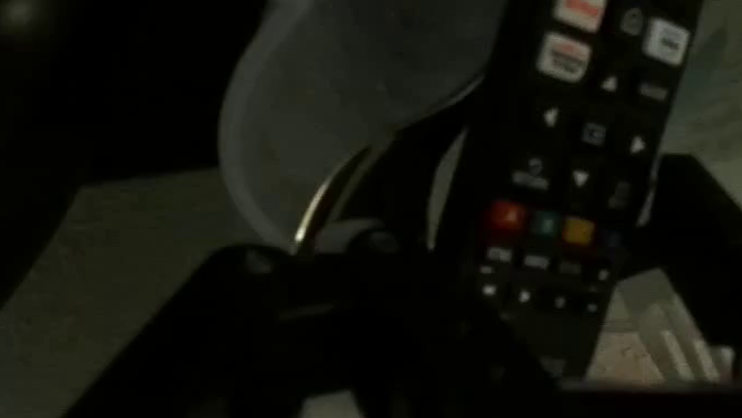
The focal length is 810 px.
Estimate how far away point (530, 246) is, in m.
0.15
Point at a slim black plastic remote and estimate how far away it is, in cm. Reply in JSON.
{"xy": [596, 102], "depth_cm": 15.2}
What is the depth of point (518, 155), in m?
0.15
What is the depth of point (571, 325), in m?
0.16
